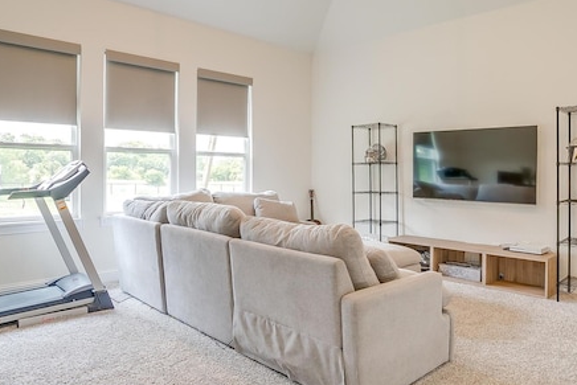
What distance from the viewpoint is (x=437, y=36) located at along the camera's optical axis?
16.5 feet

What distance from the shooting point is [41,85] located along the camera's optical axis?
13.8ft

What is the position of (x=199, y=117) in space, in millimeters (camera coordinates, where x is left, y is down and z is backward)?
(1094, -937, -5369)

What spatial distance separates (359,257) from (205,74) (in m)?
3.85

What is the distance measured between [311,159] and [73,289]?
3.80m

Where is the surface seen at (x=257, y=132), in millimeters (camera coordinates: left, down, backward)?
(417, -821, -5922)

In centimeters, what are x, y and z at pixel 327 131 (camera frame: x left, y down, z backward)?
(-58, -90, -634)

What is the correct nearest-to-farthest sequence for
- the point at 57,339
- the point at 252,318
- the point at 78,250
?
the point at 252,318, the point at 57,339, the point at 78,250

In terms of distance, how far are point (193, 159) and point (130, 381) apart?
3.17 meters

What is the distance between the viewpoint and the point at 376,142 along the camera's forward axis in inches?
226

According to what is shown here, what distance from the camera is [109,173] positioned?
4731mm

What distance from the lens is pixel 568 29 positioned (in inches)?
159

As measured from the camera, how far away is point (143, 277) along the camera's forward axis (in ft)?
12.5

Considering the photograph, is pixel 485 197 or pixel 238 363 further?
pixel 485 197

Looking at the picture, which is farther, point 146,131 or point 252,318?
point 146,131

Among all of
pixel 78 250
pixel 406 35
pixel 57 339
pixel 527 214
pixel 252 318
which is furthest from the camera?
pixel 406 35

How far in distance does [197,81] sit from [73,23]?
1.46 m

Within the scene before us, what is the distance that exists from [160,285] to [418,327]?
209 cm

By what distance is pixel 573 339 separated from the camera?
117 inches

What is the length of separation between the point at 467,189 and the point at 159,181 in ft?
11.5

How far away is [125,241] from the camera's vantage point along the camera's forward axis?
3967mm

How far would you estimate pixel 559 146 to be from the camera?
4166 mm

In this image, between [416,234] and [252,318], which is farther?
[416,234]
